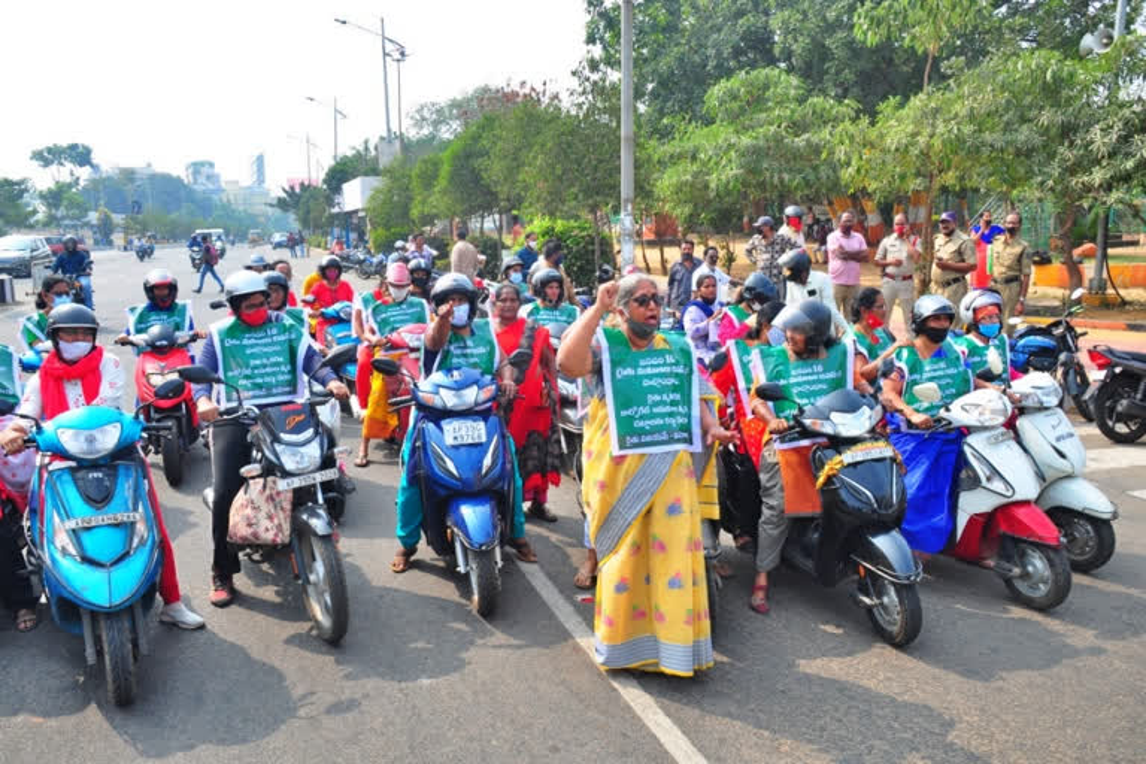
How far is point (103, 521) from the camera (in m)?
3.976
